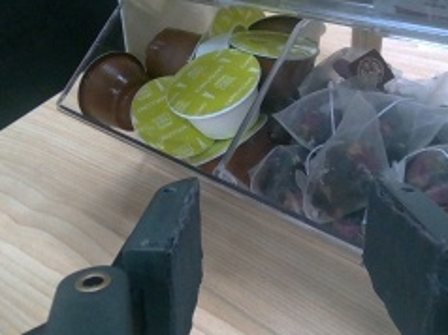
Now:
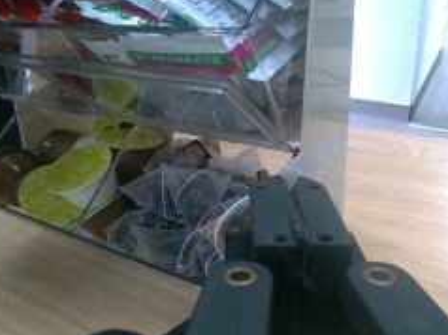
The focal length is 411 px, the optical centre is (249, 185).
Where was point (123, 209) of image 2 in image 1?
[267, 144]
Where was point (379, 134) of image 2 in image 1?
out of view
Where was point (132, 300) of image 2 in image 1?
[270, 260]
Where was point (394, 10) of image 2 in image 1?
out of view
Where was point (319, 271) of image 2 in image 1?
on the gripper
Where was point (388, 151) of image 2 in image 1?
out of view
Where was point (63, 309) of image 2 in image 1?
hidden
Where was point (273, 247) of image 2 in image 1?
on the gripper
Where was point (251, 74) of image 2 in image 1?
out of view
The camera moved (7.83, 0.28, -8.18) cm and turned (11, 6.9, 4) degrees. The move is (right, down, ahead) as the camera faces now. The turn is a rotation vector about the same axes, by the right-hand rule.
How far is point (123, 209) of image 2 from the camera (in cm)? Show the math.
In image 1: (267, 144)
Lens distortion: small
With the camera's turn undone = (267, 144) rotated by (-11, -6.9, -4) degrees = (217, 224)
Parallax in x = 217 - 123 = 94 px
Pixels from centre = 217 - 249 = -32 px
Depth = (focal length · move right - pixels from centre · move ahead) / parallax = (411 · 7.83 - (-32) · (-8.18)) / 94 = (3218.13 - 261.76) / 94 = 2956.37 / 94 = 31.5 cm
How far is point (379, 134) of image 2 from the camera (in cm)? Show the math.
In image 1: out of view, so can't triangulate
Estimated depth ≈ 48.9 cm
